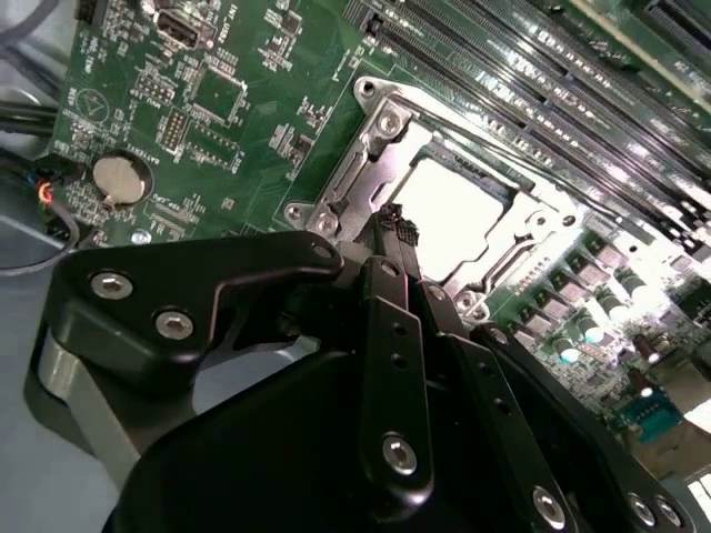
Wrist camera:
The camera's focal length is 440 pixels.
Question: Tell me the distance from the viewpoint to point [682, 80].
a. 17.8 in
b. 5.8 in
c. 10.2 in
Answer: b.

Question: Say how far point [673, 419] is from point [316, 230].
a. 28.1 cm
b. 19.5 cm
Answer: b.

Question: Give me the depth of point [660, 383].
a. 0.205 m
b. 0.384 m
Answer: a.

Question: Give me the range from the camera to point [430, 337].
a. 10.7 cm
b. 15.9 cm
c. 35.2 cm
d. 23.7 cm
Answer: a.

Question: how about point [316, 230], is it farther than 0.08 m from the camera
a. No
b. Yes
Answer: b.

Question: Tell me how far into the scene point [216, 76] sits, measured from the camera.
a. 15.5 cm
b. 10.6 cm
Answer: a.

